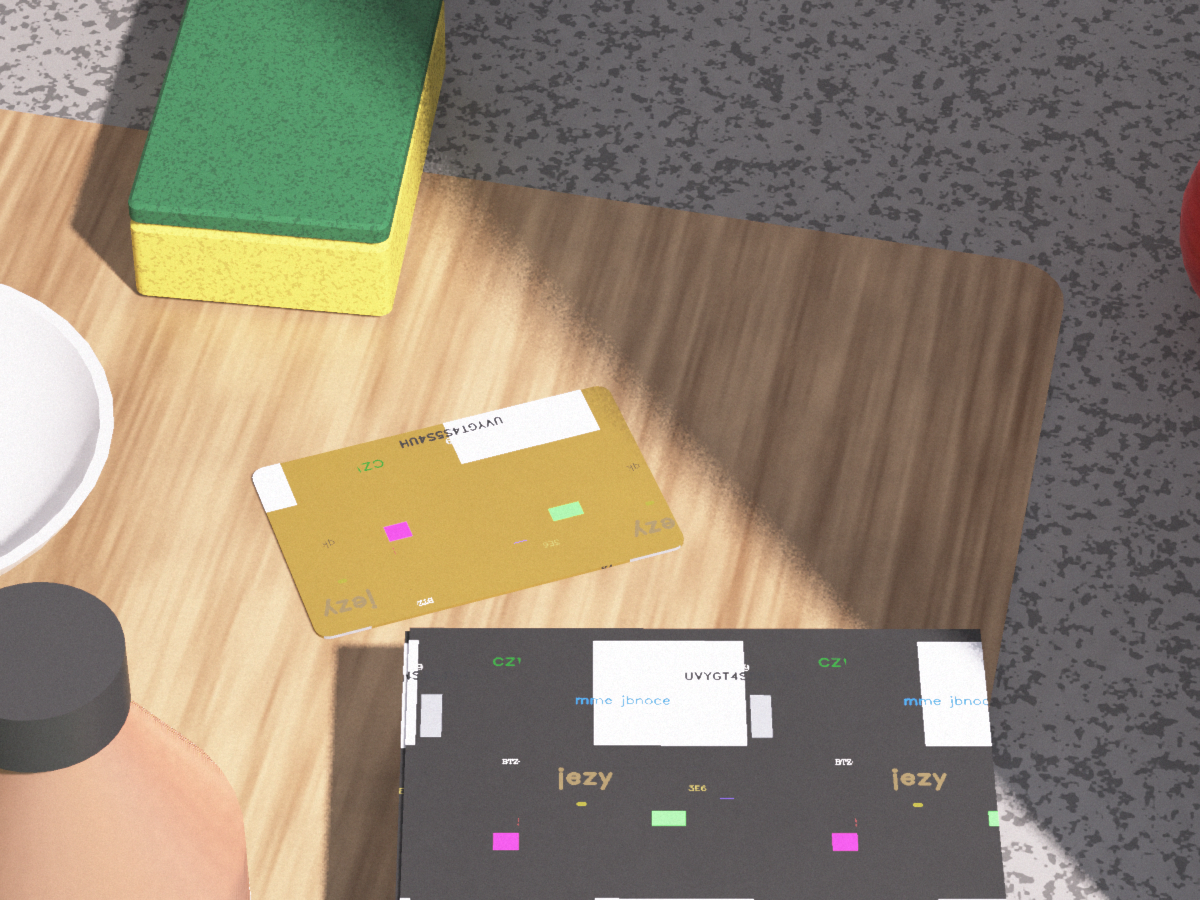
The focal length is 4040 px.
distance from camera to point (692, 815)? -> 81.0 cm
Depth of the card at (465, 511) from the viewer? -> 90.8 cm
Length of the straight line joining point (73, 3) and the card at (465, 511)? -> 20.7 cm
